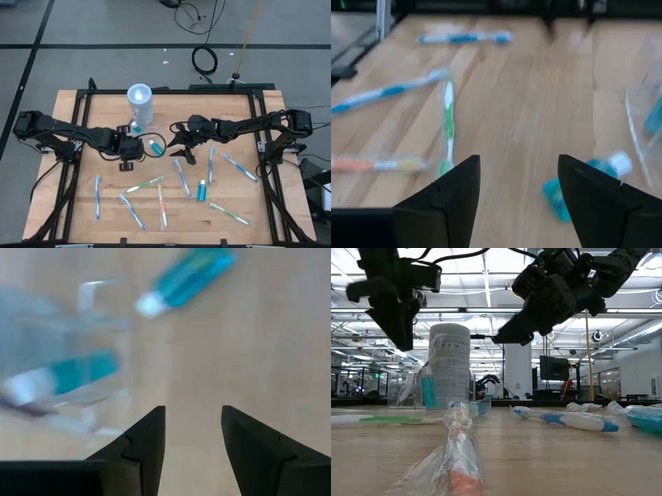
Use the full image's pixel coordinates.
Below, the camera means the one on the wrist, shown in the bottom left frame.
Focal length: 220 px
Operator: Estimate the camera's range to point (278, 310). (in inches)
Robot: Approx. 7.4 in.
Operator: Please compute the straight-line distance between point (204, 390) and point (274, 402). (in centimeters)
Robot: Approx. 6.3 cm.
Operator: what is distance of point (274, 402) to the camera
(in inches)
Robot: Approx. 7.7 in.
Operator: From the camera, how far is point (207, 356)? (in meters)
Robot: Approx. 0.211 m.
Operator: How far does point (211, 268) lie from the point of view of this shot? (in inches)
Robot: Approx. 7.4 in.
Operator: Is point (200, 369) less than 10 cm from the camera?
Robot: No.
